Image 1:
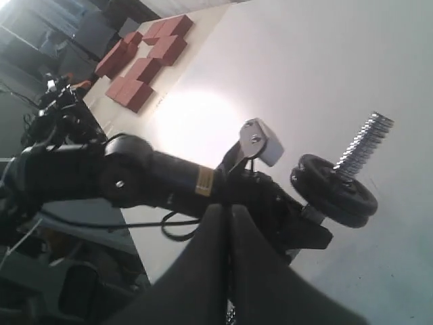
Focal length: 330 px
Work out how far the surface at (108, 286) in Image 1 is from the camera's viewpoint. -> 23.3 inches
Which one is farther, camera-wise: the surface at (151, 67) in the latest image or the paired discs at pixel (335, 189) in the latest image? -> the surface at (151, 67) in the latest image
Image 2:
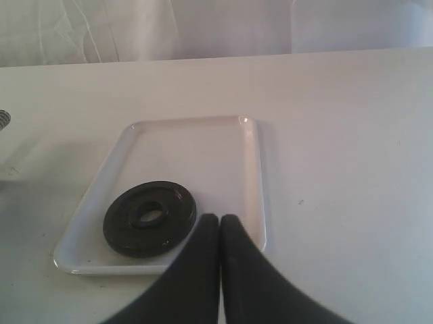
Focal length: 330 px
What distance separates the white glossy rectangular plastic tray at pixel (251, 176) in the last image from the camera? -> 14.8 inches
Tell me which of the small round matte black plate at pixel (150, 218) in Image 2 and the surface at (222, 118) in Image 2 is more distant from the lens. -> the surface at (222, 118) in Image 2
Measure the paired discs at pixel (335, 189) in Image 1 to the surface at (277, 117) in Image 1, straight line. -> 14.2 inches
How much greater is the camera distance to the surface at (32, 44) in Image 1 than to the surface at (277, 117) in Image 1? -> 137.0 inches
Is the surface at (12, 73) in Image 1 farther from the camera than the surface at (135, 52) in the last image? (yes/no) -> yes
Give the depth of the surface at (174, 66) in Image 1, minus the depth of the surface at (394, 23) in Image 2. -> 28.6 inches
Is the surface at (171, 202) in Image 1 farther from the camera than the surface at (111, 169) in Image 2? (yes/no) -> no
